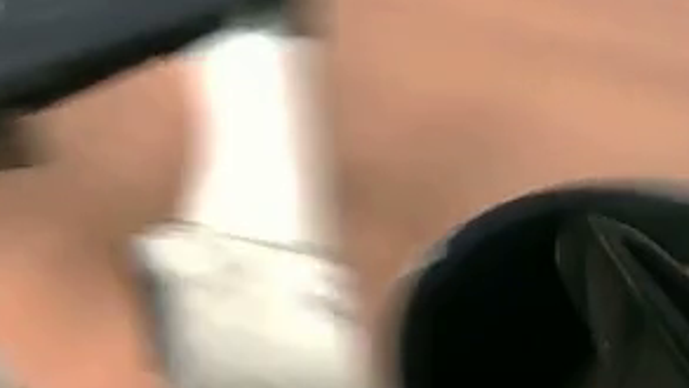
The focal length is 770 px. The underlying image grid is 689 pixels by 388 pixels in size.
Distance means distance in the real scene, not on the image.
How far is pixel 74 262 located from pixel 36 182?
0.11 m

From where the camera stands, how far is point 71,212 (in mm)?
601

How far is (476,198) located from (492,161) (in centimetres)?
4.0

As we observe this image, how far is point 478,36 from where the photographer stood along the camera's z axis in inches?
26.97

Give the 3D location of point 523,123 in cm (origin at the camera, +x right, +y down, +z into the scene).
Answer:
(12.7, -5.1, 60.1)

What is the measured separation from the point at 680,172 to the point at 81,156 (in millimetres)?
460

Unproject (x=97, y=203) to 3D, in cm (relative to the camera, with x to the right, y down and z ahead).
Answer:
(-20.1, 0.7, 60.3)

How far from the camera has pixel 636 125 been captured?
58.3 centimetres

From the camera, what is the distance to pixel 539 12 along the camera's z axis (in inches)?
27.37

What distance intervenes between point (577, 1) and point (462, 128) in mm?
179

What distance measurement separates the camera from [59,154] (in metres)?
0.66

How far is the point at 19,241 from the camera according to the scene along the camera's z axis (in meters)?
0.58

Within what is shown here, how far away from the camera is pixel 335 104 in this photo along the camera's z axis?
0.65 m

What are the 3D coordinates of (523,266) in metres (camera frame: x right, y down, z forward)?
(0.058, 0.025, 0.269)

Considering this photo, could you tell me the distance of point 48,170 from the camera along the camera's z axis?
0.64m

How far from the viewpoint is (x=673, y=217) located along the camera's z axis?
26.5 cm
